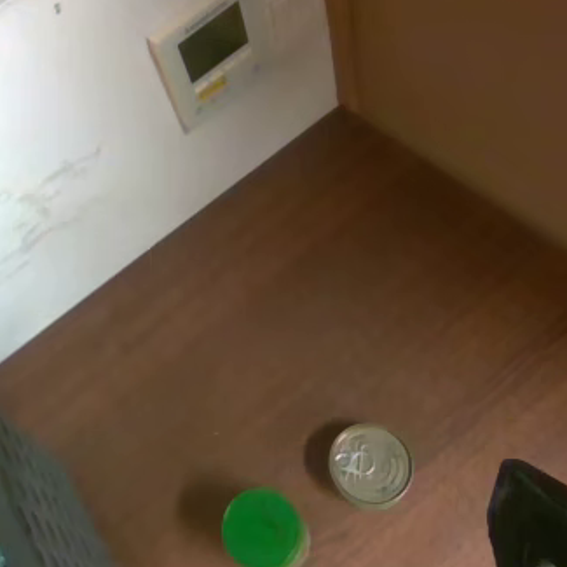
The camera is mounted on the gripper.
I'm teleoperating. How do I nudge the gripper in its own frame to get to the green-lidded jar at column 266, row 536?
A. right by 5.3 cm / down by 31.7 cm / forward by 26.9 cm
B. left by 5.3 cm / up by 31.7 cm / forward by 26.9 cm
C. right by 5.3 cm / up by 31.7 cm / forward by 26.9 cm
D. left by 5.3 cm / down by 31.7 cm / forward by 26.9 cm
A.

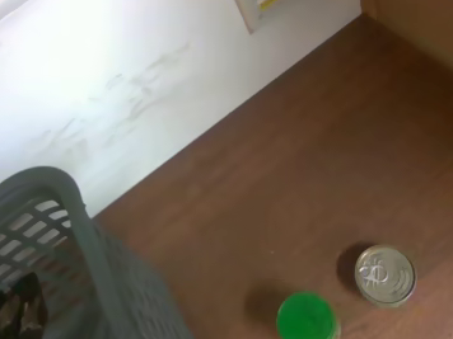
I'm teleoperating. How do I nudge the gripper in its own frame to get to the green-lidded jar at column 308, row 326?
A. right by 5.3 cm / up by 31.8 cm / forward by 26.9 cm
B. right by 5.3 cm / down by 31.8 cm / forward by 26.9 cm
C. left by 5.3 cm / up by 31.8 cm / forward by 26.9 cm
D. left by 5.3 cm / down by 31.8 cm / forward by 26.9 cm
B.

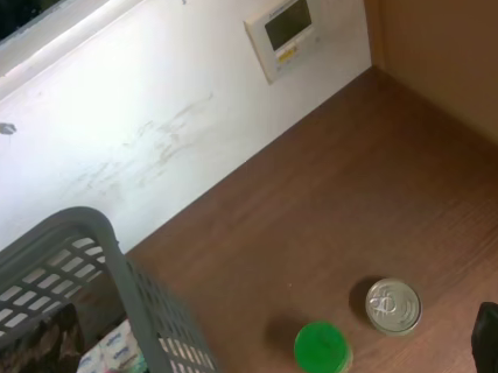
I'm teleoperating. How do I nudge the gripper in its own frame to get to the green-lidded jar at column 323, row 353?
A. left by 5.3 cm / down by 31.7 cm / forward by 26.9 cm
B. right by 5.3 cm / down by 31.7 cm / forward by 26.9 cm
C. right by 5.3 cm / up by 31.7 cm / forward by 26.9 cm
D. left by 5.3 cm / up by 31.7 cm / forward by 26.9 cm
B.

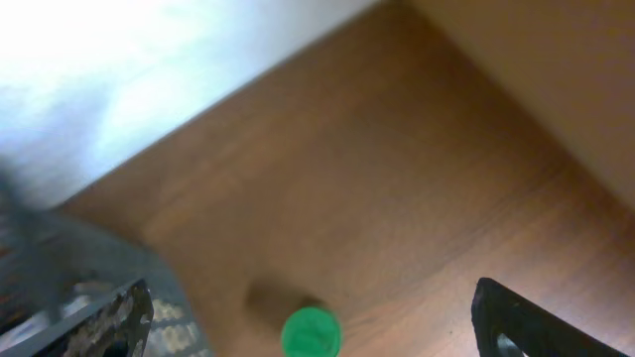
I'm teleoperating. How do I nudge the gripper in its own frame to get to the green-lidded jar at column 312, row 330?
A. left by 0.4 cm / down by 22.0 cm / forward by 17.2 cm
B. left by 0.4 cm / up by 22.0 cm / forward by 17.2 cm
A.

